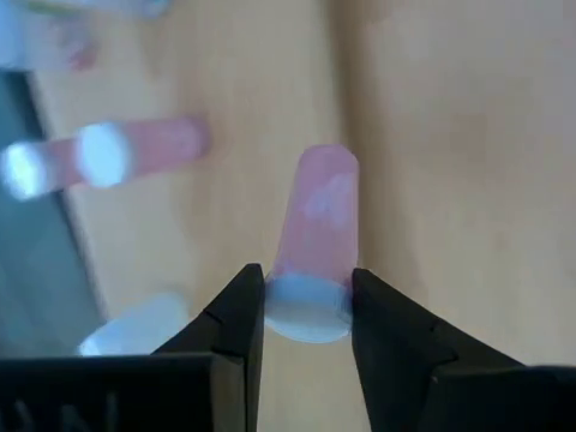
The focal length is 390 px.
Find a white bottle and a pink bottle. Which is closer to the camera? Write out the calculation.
White bottle: pixel (17, 35), depth ~ 18.6 cm
Pink bottle: pixel (307, 307), depth ~ 9.5 cm
Comparison: 9.5 < 18.6
Answer: pink bottle
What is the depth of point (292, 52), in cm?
17.5
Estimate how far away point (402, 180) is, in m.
0.216
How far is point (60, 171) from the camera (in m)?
0.187
